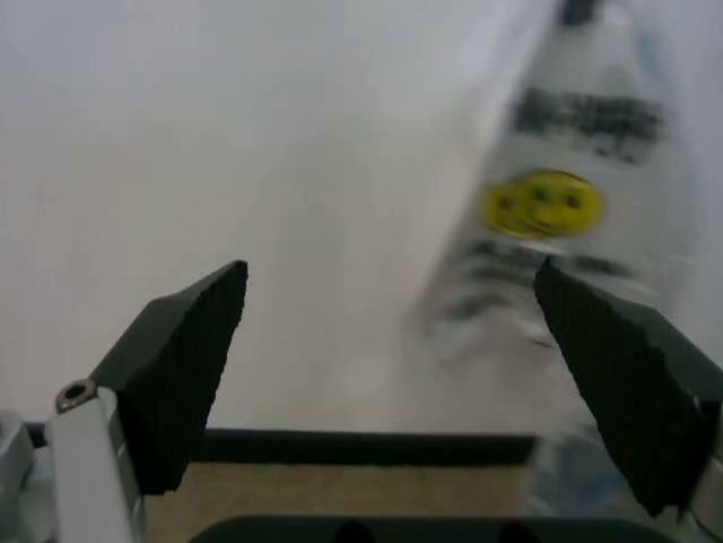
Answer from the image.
please estimate depth for the surface at column 46, row 151
[A] 25 inches
[B] 39 inches
[C] 16 inches
[D] 61 inches
=> C
please estimate depth for the surface at column 304, row 321
[A] 20 inches
[B] 33 inches
=> A
please estimate depth for the surface at column 426, row 291
[A] 30 inches
[B] 20 inches
[C] 13 inches
=> B
please estimate depth for the surface at column 609, row 43
[A] 5 inches
[B] 8 inches
[C] 16 inches
[D] 29 inches
=> C
please estimate depth for the surface at column 194, row 234
[A] 25 inches
[B] 18 inches
=> B
please estimate depth for the surface at column 325, row 463
[A] 24 inches
[B] 5 inches
[C] 14 inches
[D] 8 inches
=> A
Estimate how far from the lens the surface at column 107, row 283 is.
[A] 18 inches
[B] 89 inches
[C] 41 inches
=> A
What's the spatial distance between the surface at column 426, row 291 and the surface at column 46, row 151?
[A] 33 inches
[B] 57 inches
[C] 11 inches
[D] 19 inches
=> D
